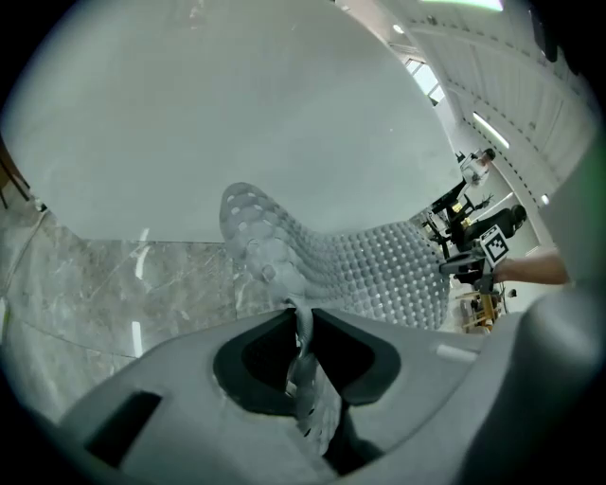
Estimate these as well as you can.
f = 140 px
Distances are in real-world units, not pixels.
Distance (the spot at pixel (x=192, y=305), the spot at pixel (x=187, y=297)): 0.025 m.
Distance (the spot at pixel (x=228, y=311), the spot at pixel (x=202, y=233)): 0.237 m.
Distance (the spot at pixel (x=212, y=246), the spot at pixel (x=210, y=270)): 0.077 m.
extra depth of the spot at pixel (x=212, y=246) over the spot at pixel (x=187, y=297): 0.094 m.
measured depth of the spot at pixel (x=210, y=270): 0.381 m.
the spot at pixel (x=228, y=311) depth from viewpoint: 0.356 m.
